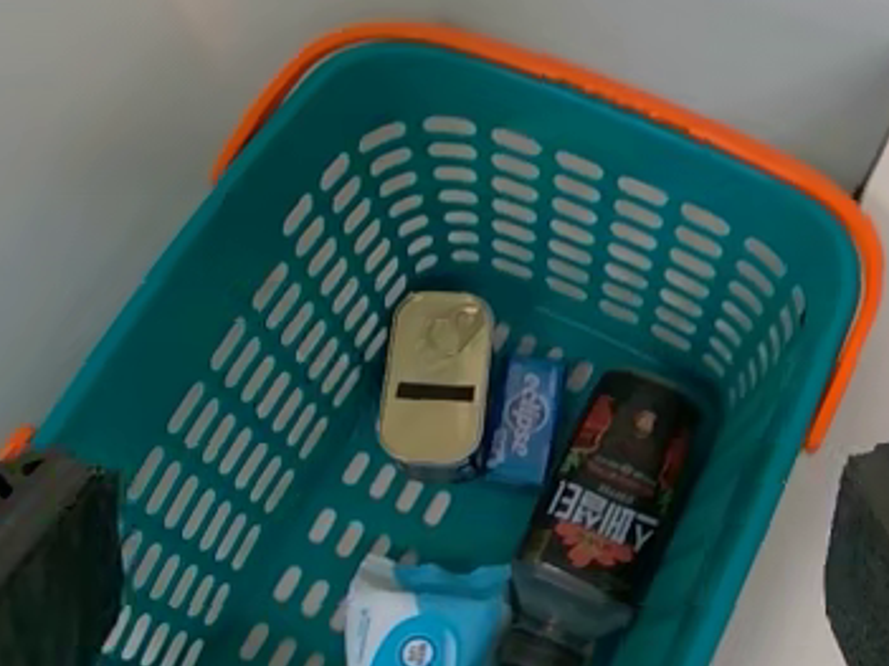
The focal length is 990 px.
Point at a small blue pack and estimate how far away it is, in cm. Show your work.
Location: (523, 421)
Endpoints: (513, 485), (536, 358)
Size in pixels = √((536 − 513)² + (485 − 358)²) = 129 px
True size ≈ 7.6 cm
Depth = focal length × true size / size in pixels = 990 × 7.6 / 129 = 58.3 cm
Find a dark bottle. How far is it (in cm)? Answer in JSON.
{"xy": [606, 517], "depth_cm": 49.1}
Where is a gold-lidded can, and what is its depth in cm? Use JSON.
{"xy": [436, 386], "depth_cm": 54.0}
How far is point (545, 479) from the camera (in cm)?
55.1
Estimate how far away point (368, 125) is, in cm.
47.3
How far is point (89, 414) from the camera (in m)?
0.389
